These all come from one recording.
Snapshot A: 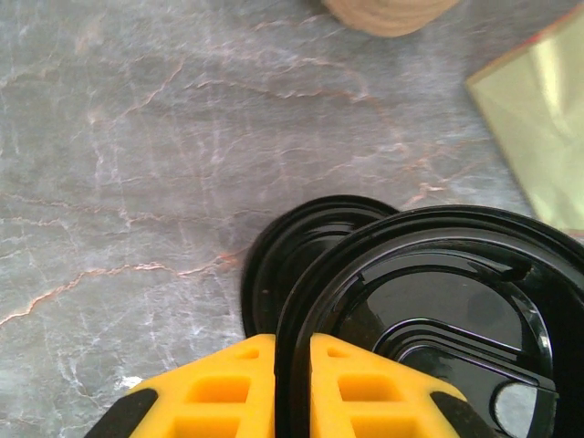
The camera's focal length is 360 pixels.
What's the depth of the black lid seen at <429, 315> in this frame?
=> 102 millimeters.
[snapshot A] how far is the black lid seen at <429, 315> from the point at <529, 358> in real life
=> 29 millimeters.
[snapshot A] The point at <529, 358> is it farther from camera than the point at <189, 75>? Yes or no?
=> No.
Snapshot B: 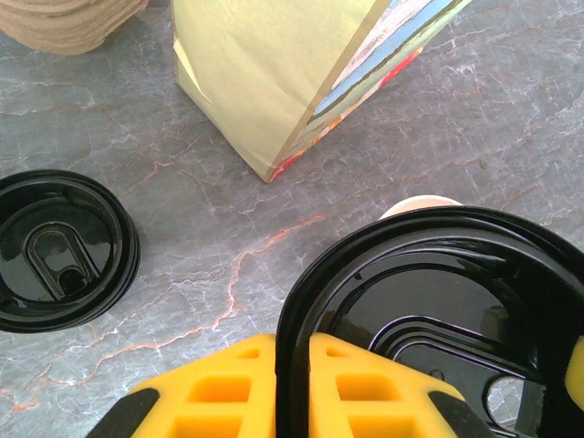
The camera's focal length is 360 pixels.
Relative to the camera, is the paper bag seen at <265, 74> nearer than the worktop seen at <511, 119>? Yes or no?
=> Yes.
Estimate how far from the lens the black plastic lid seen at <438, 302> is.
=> 107 millimeters.
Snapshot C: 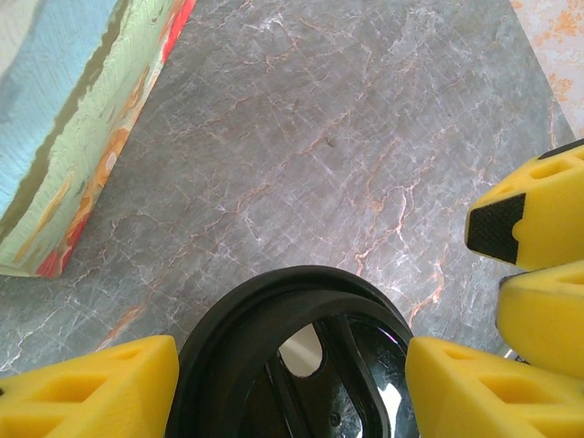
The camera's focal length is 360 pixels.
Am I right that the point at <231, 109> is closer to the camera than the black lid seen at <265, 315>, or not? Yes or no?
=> No.
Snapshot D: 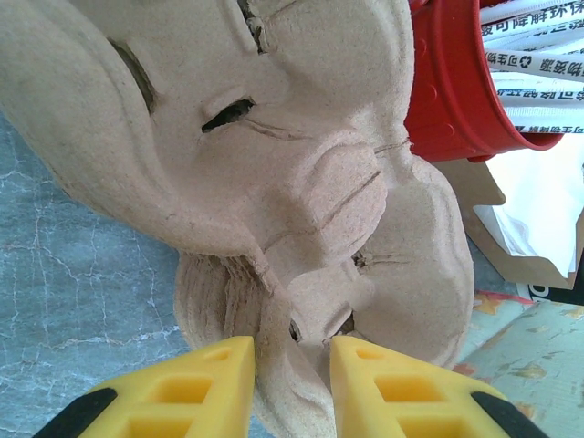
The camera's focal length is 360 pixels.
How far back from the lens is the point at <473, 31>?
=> 136 millimeters.
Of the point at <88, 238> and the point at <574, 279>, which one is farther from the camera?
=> The point at <574, 279>.
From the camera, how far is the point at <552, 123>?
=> 171 millimeters.
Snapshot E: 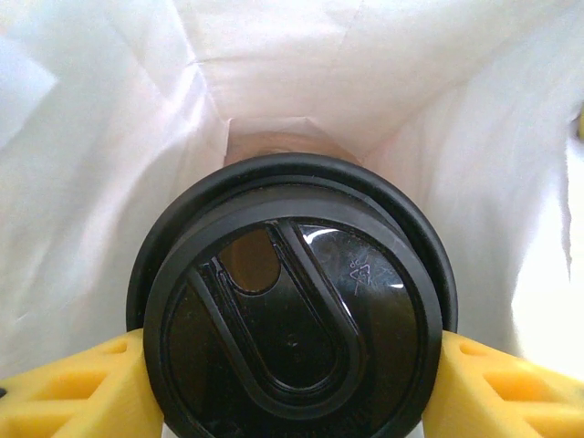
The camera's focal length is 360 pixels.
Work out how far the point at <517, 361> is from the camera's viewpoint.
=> 74 millimeters.
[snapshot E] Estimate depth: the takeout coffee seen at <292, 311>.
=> 78 millimeters.
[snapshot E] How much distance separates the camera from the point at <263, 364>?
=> 79 millimeters.
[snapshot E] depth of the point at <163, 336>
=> 77 millimeters.
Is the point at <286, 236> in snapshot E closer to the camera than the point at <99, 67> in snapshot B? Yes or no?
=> Yes.
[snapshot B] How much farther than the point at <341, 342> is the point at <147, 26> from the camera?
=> 203 millimeters.
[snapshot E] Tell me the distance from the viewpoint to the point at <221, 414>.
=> 80 millimeters.
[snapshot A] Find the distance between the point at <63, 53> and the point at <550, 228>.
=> 234 millimeters.
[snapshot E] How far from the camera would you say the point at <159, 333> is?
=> 76 millimeters.
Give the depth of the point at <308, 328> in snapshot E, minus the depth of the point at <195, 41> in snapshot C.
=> -164 millimeters.
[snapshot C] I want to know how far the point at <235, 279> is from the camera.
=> 226 millimeters.
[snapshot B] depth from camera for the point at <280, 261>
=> 283 millimeters.
